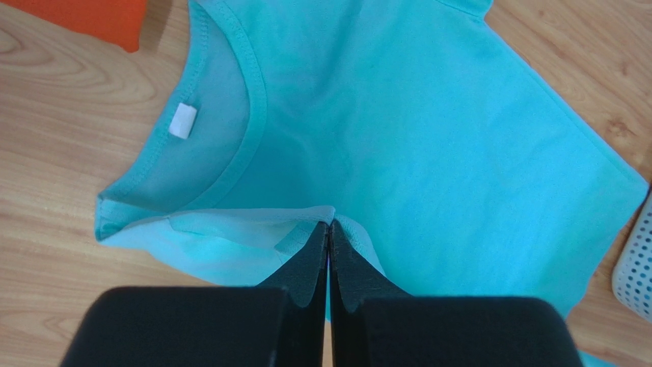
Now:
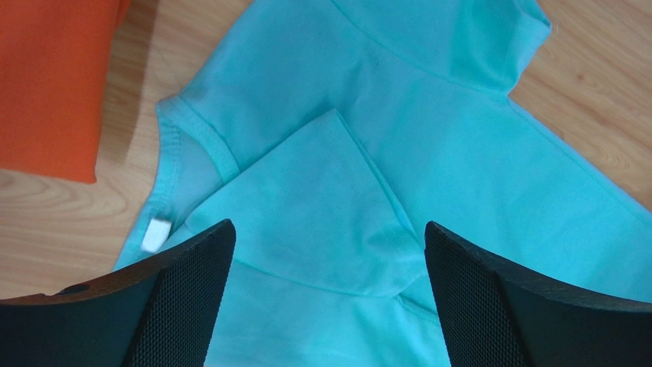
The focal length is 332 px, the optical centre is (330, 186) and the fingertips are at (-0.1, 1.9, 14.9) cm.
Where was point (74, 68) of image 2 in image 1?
out of view
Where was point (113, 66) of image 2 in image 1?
out of view
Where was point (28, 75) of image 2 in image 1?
out of view
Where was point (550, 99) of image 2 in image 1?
[518, 28]
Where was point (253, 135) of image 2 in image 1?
[272, 34]
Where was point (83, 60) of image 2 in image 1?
out of view
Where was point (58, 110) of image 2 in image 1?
out of view
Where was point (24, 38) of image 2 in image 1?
out of view
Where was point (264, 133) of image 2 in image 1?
[281, 34]
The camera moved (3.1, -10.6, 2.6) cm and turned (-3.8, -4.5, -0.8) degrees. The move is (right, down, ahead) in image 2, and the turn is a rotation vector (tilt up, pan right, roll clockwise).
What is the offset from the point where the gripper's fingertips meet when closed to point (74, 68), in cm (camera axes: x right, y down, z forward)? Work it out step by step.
Same point in image 1: out of view, so can't triangulate
Depth by eye ≈ 16.4 cm
Right of the camera ≈ -12.8 cm
Down from the camera ≈ -5.9 cm
From the fingertips = (right, down, depth) − fingertips = (-12.8, -5.9, 16.4) − (-0.1, 1.9, 14.9) = (-12.7, -7.8, 1.5) cm
If I closed now, would that point be between the fingertips? no
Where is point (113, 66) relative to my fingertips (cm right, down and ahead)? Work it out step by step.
Same point in image 1: out of view, so can't triangulate
Depth by eye ≈ 20.8 cm
Right of the camera ≈ -13.8 cm
Down from the camera ≈ -7.6 cm
From the fingertips = (right, down, depth) − fingertips = (-13.8, -7.6, 20.8) − (-0.1, 1.9, 14.9) = (-13.7, -9.5, 5.9) cm
If I closed now, would that point be between the fingertips? no
